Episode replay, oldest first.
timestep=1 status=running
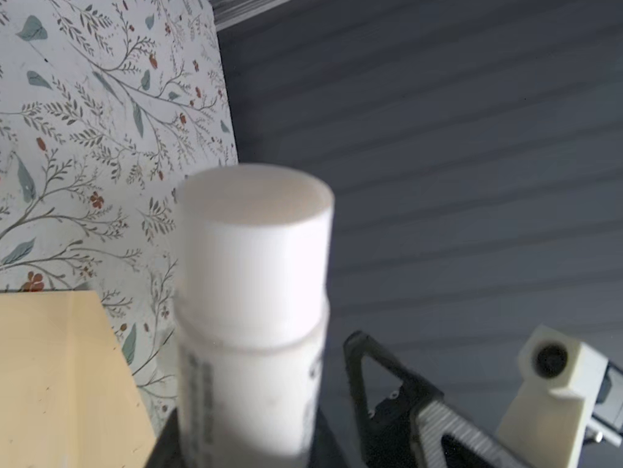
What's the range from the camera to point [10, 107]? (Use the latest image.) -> 25.1 centimetres
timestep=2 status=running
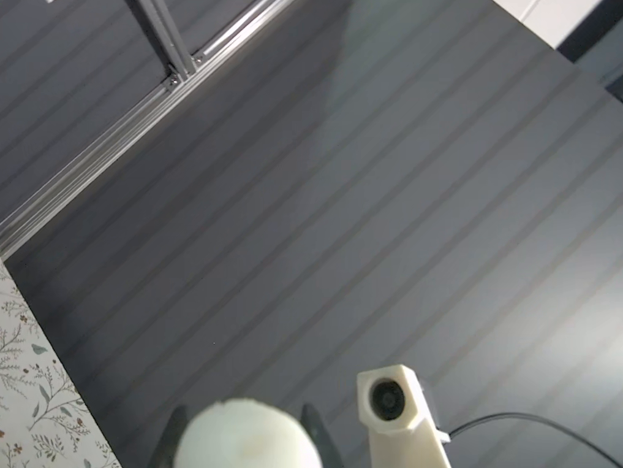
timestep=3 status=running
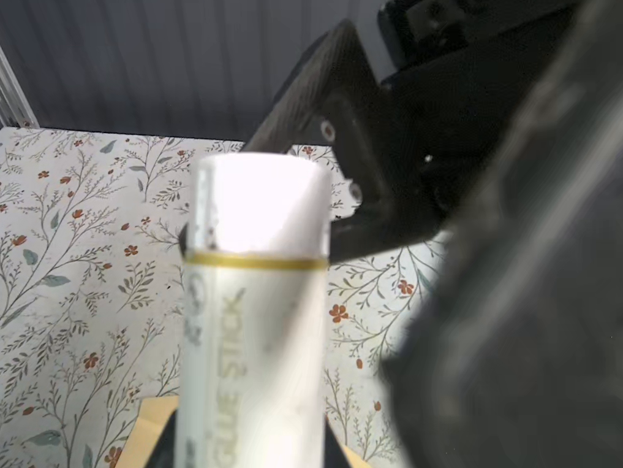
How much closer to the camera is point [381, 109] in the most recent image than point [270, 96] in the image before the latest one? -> 60.3 centimetres
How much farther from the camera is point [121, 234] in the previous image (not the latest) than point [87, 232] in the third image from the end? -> 38.5 centimetres
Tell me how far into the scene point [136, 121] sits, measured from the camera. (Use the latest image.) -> 64.7 centimetres
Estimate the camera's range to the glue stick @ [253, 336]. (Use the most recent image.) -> 6.3 centimetres
